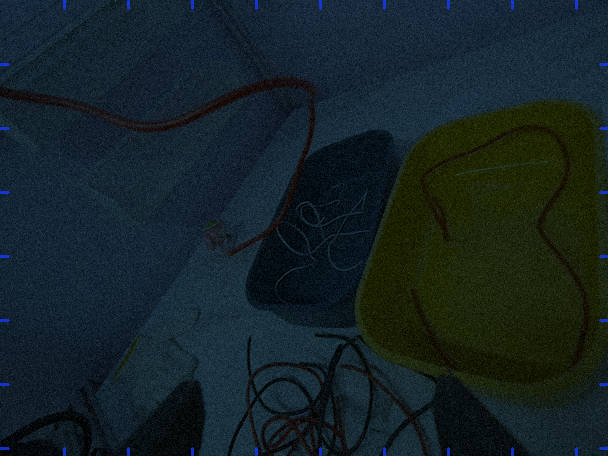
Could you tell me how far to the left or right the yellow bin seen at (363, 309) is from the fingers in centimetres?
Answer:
4.2 right
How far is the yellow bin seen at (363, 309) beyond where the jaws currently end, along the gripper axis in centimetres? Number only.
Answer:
14.3
